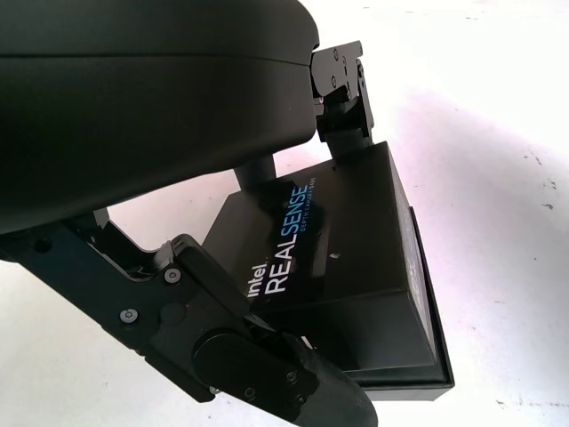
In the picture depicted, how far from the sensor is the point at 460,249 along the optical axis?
211 millimetres

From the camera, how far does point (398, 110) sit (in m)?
0.274

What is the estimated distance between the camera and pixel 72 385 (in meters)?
0.177

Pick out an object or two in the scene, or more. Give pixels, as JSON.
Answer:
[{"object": "box", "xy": [342, 268]}]

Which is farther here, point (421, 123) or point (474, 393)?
point (421, 123)

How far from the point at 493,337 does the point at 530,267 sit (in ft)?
0.165

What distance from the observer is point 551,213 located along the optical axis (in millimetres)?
216

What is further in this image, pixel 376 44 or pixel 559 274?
pixel 376 44

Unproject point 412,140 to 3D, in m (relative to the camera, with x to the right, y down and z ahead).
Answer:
(0.094, -0.051, 0.256)

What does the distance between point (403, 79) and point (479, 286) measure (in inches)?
7.12

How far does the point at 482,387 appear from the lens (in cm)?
17.0

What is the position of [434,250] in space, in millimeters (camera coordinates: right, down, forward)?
(92, 25, 212)

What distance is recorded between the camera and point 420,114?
0.877ft

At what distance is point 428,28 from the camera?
0.329 m

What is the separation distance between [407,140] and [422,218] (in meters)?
0.066

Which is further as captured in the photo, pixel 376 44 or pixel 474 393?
pixel 376 44

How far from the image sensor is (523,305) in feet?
0.624

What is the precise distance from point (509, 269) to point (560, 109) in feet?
0.466
